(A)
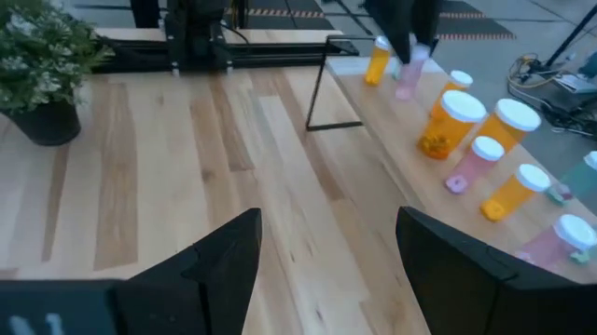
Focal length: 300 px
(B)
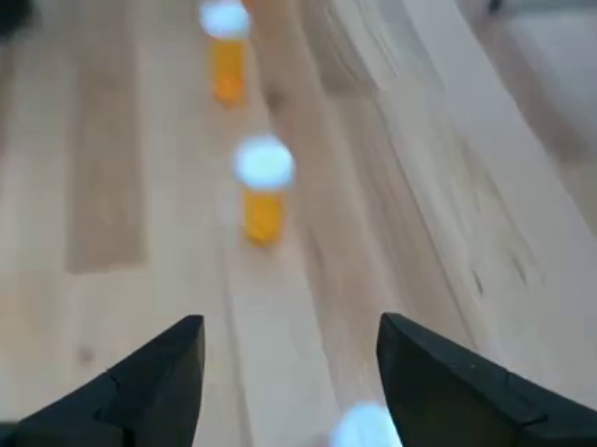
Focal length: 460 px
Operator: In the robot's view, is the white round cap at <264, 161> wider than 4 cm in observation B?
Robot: No
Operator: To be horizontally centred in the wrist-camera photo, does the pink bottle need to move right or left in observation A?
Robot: left
